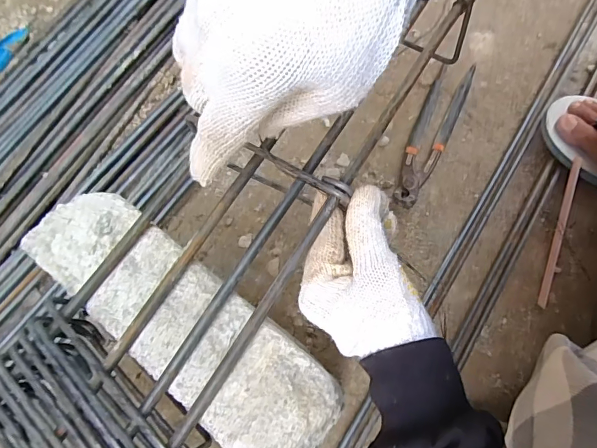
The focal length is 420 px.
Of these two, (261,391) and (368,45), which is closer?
(368,45)

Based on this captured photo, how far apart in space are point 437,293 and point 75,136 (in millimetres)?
497

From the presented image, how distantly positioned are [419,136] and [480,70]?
134 millimetres

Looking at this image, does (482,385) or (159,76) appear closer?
(482,385)

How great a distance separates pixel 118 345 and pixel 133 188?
0.309 m

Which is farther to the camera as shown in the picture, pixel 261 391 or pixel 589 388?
pixel 261 391

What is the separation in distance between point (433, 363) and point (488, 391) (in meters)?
0.236

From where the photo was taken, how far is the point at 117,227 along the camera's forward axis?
0.320m

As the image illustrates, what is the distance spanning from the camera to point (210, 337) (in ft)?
0.933

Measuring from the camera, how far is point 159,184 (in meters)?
0.555

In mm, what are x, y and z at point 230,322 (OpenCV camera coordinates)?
(-44, 66, 286)

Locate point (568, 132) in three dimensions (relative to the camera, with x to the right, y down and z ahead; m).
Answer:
(0.315, -0.106, 0.466)

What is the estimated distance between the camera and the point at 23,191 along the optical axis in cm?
55.7

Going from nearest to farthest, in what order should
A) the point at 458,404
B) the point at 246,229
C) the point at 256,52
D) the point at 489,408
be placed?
1. the point at 256,52
2. the point at 458,404
3. the point at 489,408
4. the point at 246,229

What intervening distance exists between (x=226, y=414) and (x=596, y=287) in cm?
42.2

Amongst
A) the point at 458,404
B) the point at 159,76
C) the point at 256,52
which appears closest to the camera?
the point at 256,52

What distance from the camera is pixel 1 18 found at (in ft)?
2.292

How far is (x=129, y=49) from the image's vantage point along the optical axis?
0.610 meters

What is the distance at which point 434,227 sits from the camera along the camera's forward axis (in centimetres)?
49.5

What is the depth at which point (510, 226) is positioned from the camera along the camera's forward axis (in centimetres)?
48.1

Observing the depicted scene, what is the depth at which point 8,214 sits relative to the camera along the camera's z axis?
21.66 inches

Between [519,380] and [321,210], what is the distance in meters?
0.315

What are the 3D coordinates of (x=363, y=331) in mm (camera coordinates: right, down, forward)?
(41, 66, 257)
